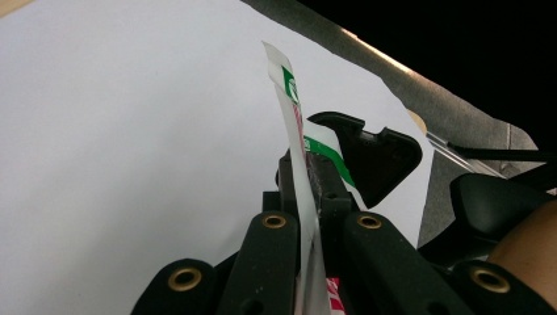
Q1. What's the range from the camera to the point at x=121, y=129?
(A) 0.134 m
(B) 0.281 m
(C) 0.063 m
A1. B

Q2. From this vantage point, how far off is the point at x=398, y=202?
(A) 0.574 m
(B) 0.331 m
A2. B

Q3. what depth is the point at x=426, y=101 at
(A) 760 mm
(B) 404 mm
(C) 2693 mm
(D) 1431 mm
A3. D

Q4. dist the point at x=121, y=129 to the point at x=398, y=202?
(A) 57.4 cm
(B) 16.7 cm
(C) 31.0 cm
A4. C

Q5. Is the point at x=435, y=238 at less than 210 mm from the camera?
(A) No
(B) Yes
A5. A

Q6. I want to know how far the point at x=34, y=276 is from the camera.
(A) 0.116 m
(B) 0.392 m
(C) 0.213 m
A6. C

